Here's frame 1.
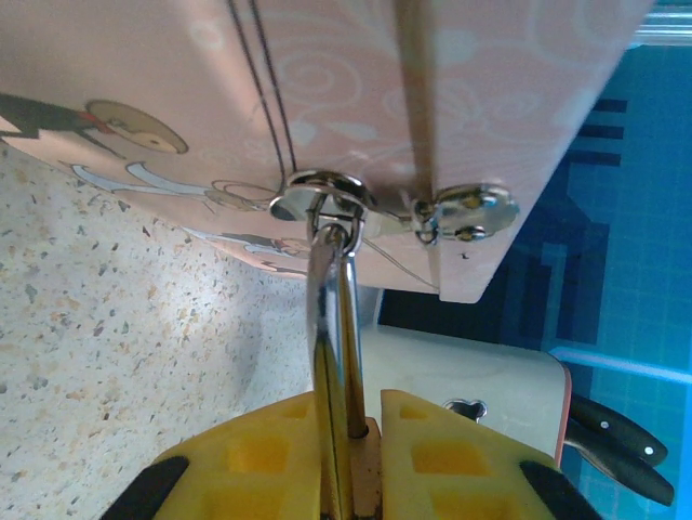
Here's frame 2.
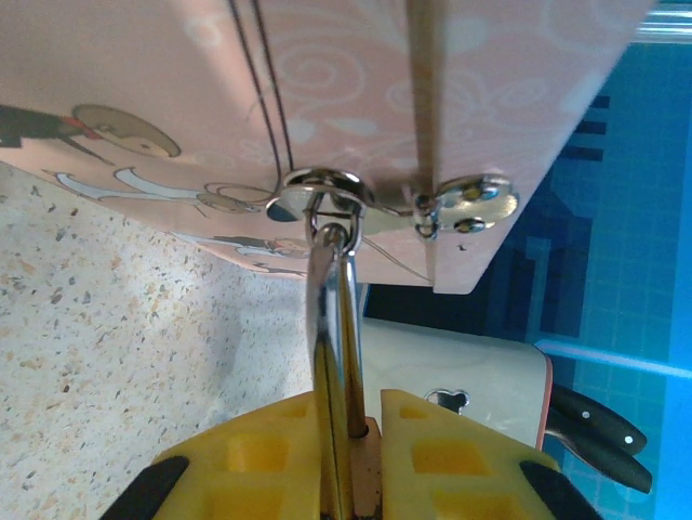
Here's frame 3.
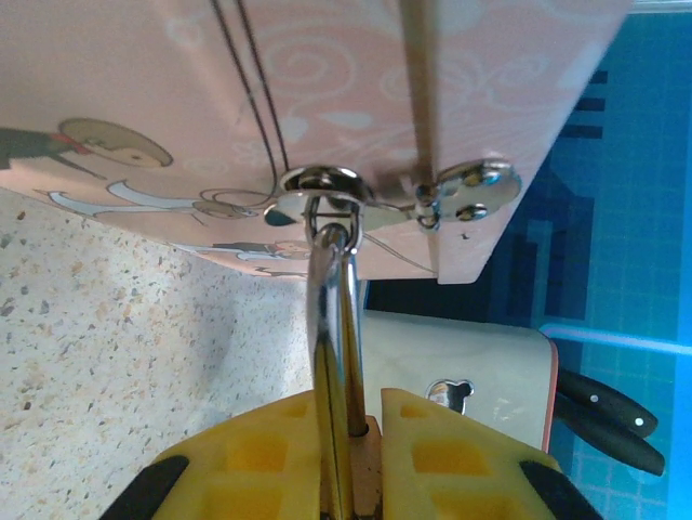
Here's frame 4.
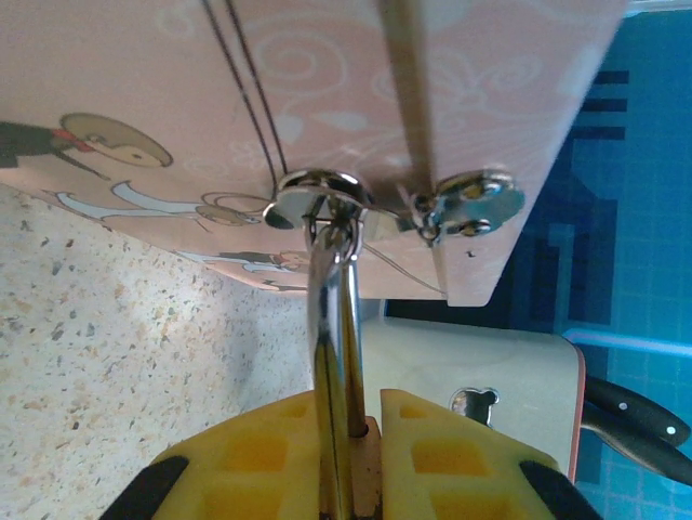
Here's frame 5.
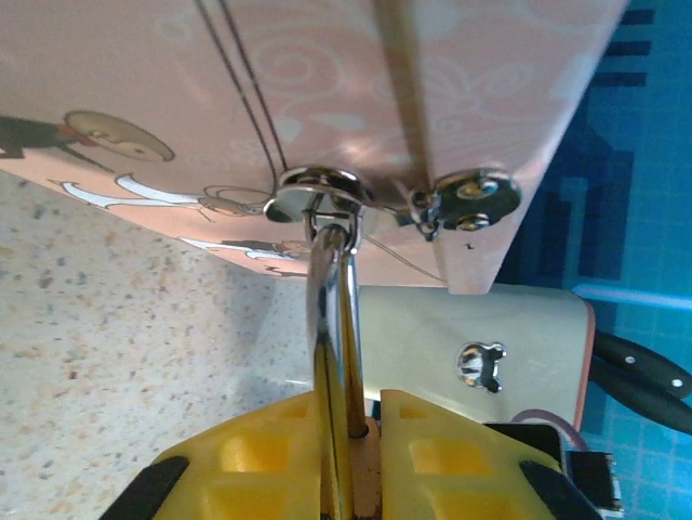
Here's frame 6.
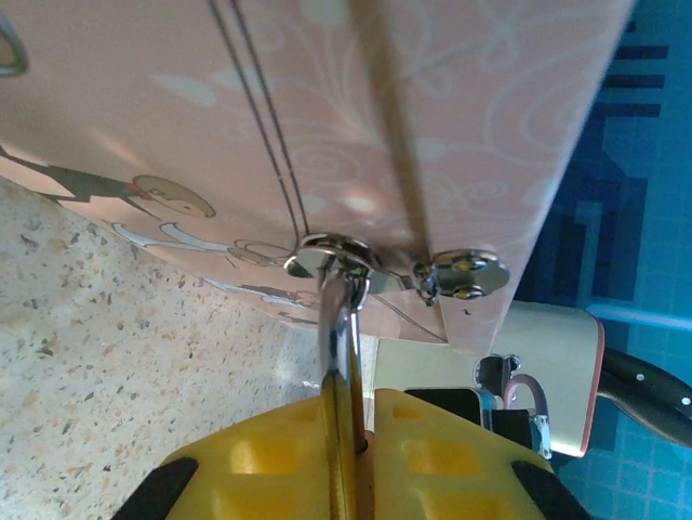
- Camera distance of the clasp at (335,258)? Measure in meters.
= 0.069
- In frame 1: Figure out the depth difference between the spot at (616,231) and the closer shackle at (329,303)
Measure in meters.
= 0.532
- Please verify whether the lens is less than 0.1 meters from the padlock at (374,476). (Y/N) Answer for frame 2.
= Y
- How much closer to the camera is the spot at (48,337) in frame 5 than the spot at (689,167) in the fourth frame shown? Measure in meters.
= 0.461
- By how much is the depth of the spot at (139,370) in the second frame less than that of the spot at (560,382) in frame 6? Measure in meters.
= 0.231
